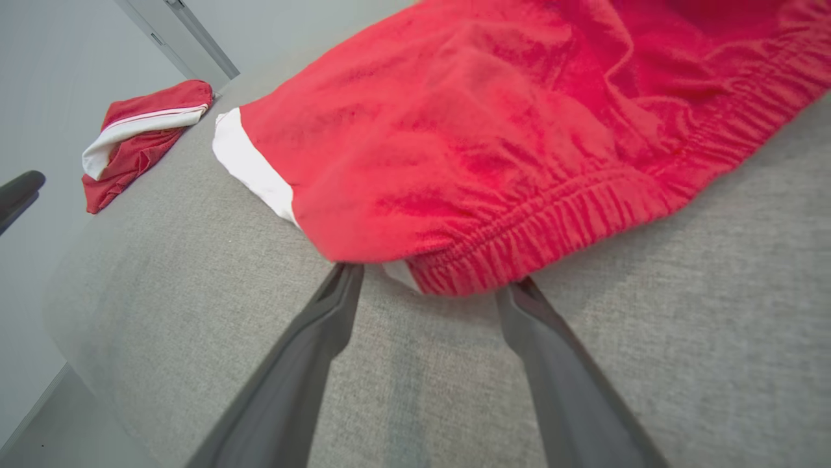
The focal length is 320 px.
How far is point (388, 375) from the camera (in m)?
0.12
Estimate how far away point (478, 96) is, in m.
0.10
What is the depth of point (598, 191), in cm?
9.0
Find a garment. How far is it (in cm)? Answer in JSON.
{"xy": [506, 127], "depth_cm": 9.3}
